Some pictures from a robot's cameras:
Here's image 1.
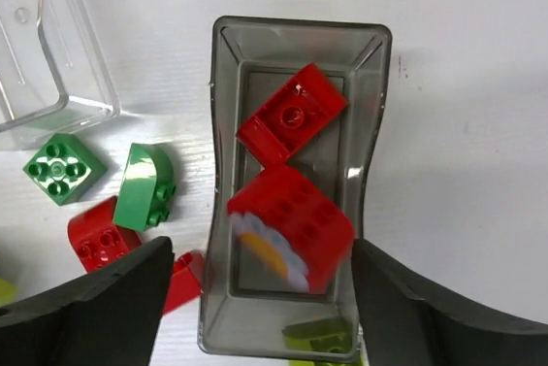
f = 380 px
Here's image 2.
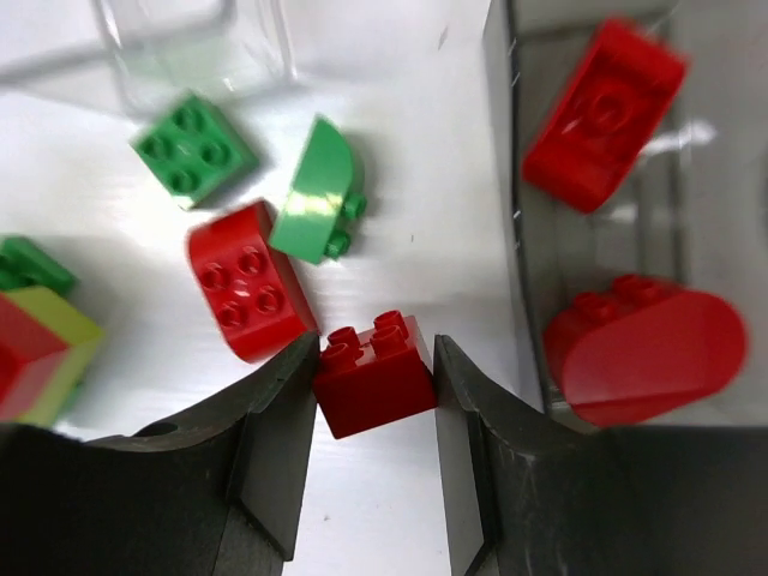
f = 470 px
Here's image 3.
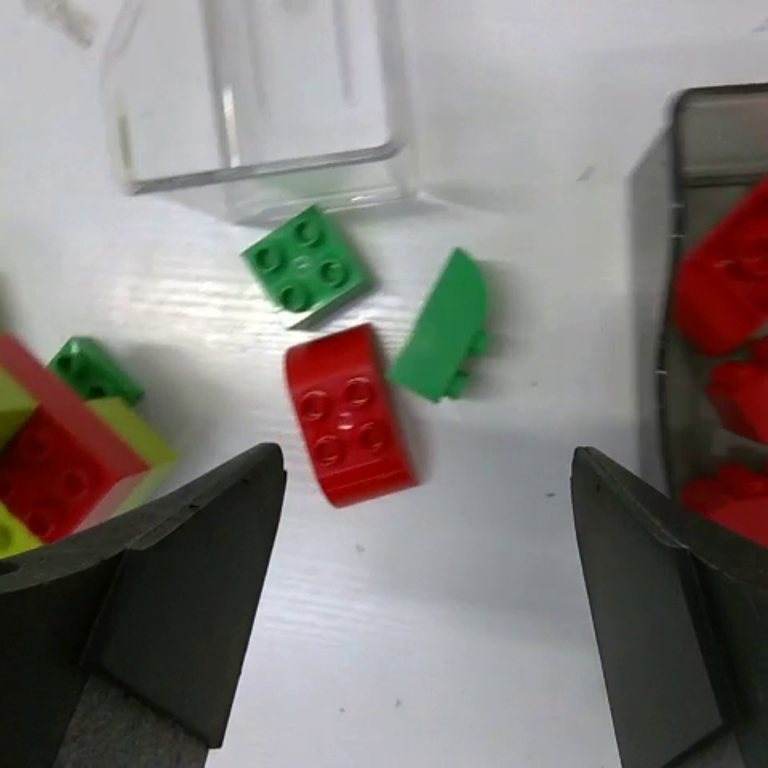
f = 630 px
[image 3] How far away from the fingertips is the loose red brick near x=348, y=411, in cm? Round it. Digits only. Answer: 7
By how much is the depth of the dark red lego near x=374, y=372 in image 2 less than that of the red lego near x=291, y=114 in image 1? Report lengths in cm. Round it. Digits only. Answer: 8
